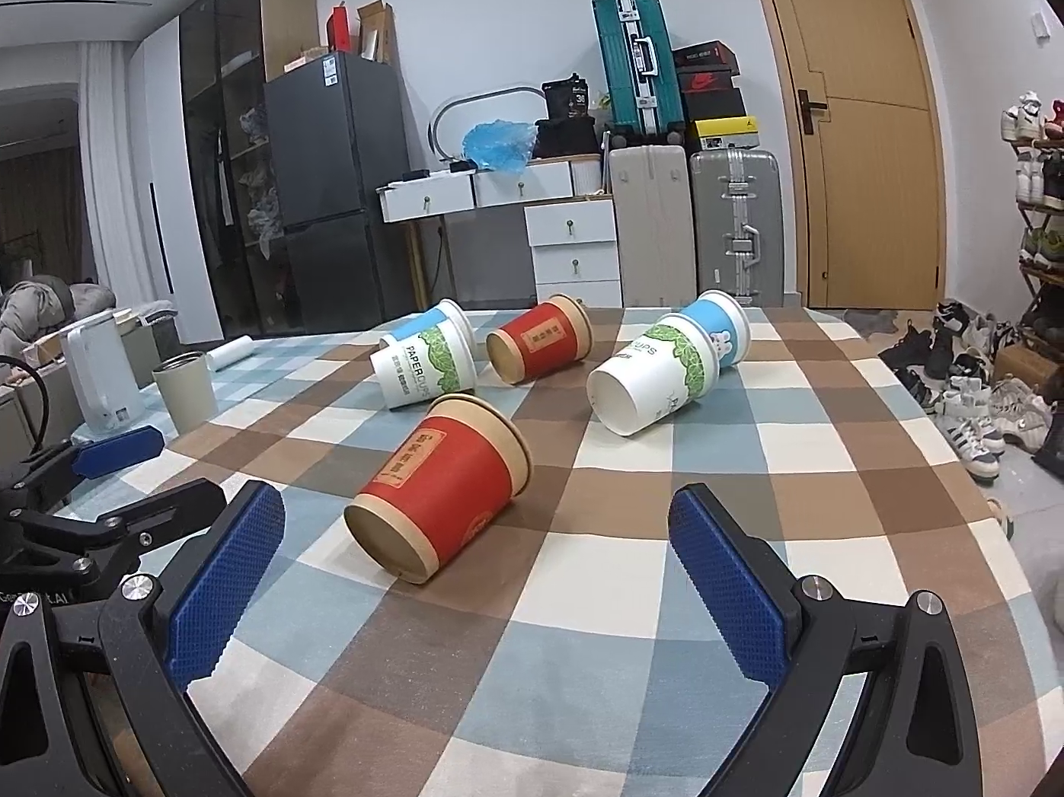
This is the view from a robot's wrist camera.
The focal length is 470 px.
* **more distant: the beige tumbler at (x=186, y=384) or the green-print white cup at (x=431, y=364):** the beige tumbler
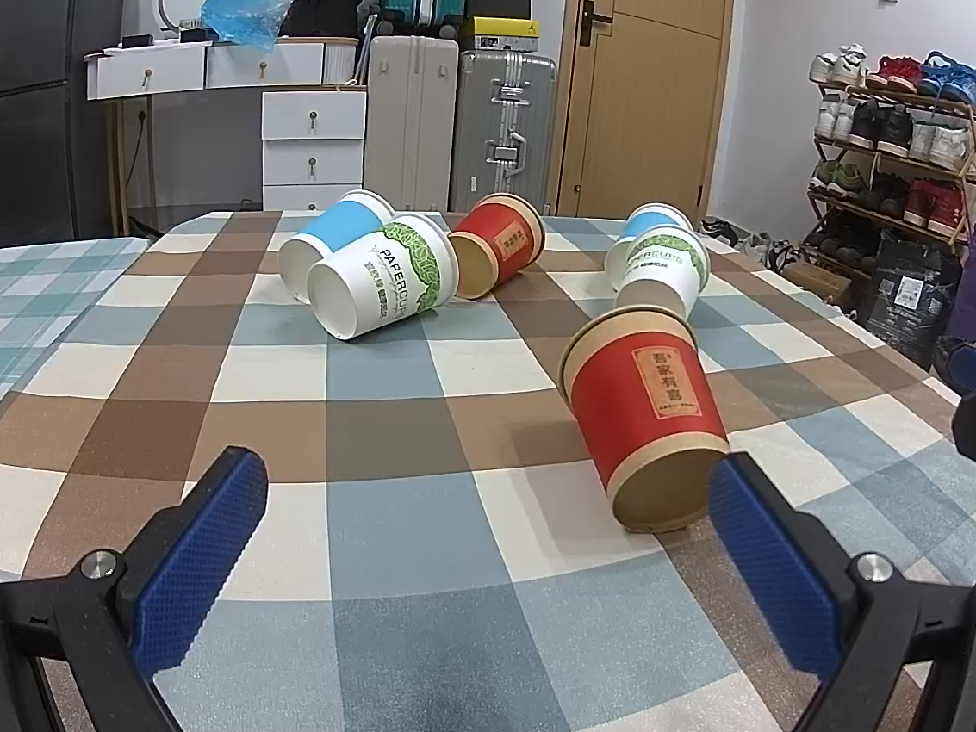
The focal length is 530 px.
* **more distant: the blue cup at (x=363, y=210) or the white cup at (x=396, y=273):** the blue cup
